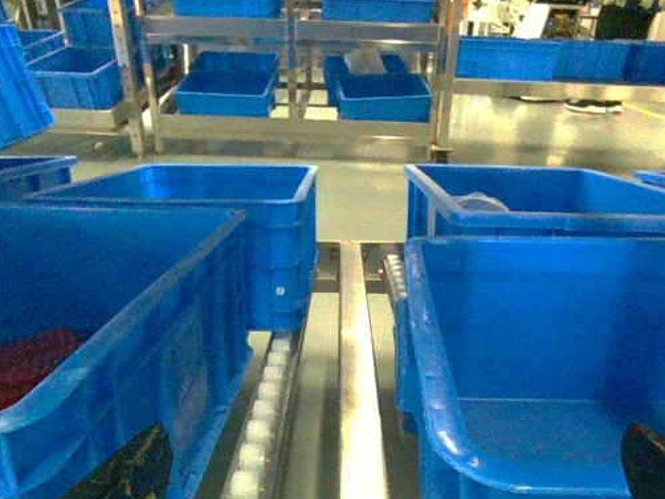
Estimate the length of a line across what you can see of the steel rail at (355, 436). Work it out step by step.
Physical size: about 3.7 cm
Endpoints: (339, 436), (382, 436)
Size in the image = 382 - 339 = 43 px
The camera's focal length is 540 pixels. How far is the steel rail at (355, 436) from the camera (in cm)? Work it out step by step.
Distance = focal length * physical size / size in the image = 540 * 3.7 / 43 = 46.5 cm
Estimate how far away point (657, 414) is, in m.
0.497
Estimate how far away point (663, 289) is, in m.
0.471
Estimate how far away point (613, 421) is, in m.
0.489
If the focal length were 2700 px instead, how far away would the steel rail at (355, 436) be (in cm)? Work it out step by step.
Distance = focal length * physical size / size in the image = 2700 * 3.7 / 43 = 232.3 cm
